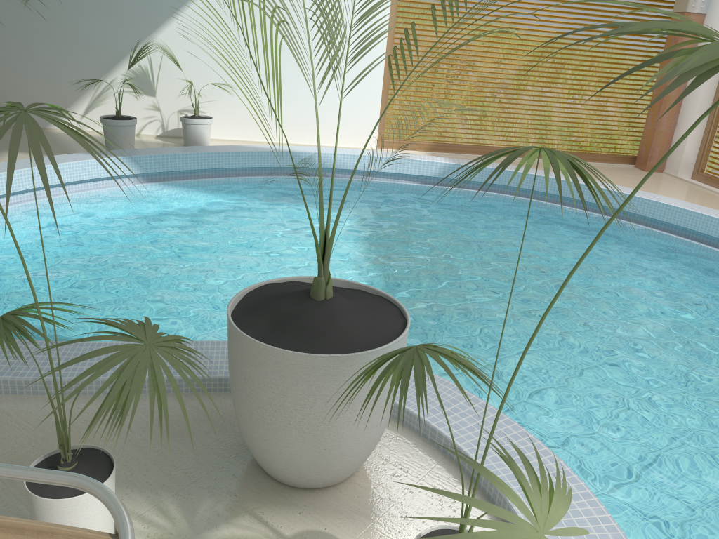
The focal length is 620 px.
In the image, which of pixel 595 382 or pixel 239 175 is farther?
pixel 239 175

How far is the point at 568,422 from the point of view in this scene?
3.35m

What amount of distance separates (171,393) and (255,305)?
0.85 meters

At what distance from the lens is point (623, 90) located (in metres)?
13.8

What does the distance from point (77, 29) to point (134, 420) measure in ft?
22.5

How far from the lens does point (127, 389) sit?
148cm

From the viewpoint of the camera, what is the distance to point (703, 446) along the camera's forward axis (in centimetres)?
325

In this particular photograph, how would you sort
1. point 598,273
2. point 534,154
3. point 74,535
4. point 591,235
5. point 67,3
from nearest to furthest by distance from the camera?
1. point 74,535
2. point 534,154
3. point 598,273
4. point 591,235
5. point 67,3

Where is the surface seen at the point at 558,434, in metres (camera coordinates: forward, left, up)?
(3.23, -1.03, -0.86)

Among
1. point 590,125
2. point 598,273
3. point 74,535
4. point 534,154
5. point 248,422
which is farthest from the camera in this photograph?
point 590,125

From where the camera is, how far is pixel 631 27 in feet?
2.84

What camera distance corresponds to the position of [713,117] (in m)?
8.60

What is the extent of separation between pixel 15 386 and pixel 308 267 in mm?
2699

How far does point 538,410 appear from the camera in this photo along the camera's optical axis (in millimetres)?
3421

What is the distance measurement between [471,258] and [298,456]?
12.5ft

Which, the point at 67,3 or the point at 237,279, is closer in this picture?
the point at 237,279

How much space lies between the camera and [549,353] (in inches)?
160

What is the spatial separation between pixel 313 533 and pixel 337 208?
4995 mm

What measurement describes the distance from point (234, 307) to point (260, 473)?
2.12 ft

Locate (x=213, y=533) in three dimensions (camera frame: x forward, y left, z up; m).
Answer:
(2.08, 0.49, -0.88)

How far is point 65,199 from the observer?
20.5 feet

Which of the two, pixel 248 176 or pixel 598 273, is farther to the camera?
pixel 248 176

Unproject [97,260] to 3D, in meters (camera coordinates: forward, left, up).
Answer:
(4.86, 2.05, 0.07)
